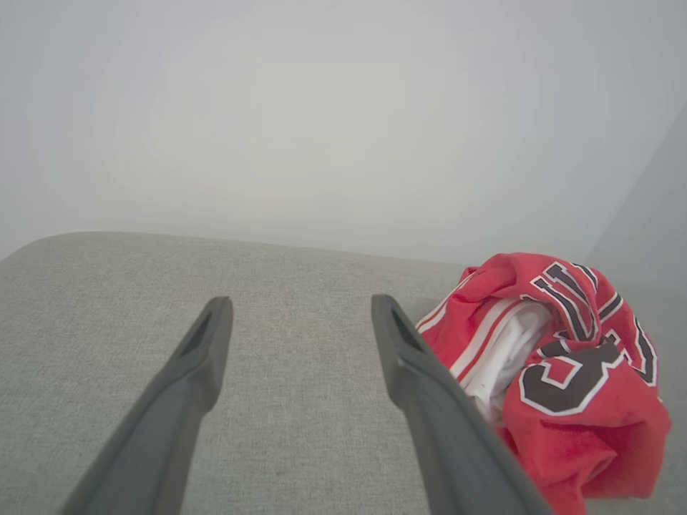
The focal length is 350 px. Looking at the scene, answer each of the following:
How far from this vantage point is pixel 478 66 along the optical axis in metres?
0.528

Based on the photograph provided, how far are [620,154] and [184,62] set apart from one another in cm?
74.5

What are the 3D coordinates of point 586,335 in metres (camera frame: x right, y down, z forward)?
(0.153, 0.050, 0.237)

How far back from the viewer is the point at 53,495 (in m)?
0.177

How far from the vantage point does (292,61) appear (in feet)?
1.557

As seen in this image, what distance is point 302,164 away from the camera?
558 millimetres

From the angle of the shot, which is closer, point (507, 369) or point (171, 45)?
point (507, 369)

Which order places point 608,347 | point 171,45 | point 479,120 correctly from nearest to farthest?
point 608,347, point 171,45, point 479,120

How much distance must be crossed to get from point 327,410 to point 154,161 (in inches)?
17.94

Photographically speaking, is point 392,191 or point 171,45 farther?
point 392,191

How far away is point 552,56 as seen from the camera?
21.28 inches

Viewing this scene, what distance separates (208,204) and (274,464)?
0.446 m

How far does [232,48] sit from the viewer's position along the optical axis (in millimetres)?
451

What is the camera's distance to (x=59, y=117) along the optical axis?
45.1 cm

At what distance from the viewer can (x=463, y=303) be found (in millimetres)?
280

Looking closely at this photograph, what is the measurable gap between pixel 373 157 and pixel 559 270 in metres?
0.378

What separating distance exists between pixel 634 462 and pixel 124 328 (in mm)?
366

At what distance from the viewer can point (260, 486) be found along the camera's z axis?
20.8 centimetres

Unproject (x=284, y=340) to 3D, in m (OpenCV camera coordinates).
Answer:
(-0.052, 0.072, 0.305)

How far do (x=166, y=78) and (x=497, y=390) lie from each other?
526 millimetres

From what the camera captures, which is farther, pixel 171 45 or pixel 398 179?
pixel 398 179

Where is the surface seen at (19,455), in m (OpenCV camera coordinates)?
(-0.195, 0.121, 0.188)

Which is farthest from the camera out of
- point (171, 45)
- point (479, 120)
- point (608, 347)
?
point (479, 120)
